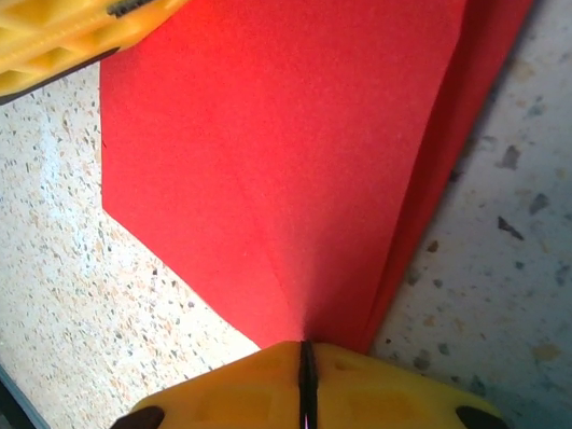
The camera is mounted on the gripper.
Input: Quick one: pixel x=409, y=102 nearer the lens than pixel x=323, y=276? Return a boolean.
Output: True
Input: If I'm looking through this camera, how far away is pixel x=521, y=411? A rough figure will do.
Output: Approx. 66 millimetres.
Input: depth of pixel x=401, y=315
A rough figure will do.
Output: Approx. 75 millimetres.
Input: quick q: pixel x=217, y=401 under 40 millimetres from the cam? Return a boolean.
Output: False
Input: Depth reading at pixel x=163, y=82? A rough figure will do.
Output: Approx. 98 millimetres.
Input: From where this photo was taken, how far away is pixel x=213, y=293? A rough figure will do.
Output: Approx. 111 millimetres.
